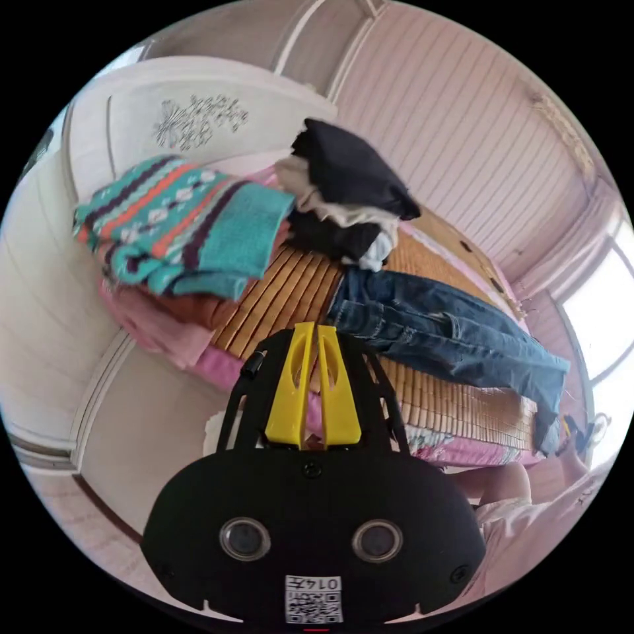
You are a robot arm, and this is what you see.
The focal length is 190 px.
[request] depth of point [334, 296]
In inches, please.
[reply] Around 17.0 in.
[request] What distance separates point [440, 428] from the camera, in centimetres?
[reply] 34.8 cm or so.
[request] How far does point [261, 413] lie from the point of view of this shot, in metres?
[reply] About 0.067 m.
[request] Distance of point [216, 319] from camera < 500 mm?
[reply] Yes
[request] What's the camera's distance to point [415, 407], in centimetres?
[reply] Its depth is about 35.2 cm.
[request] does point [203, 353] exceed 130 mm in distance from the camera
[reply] Yes
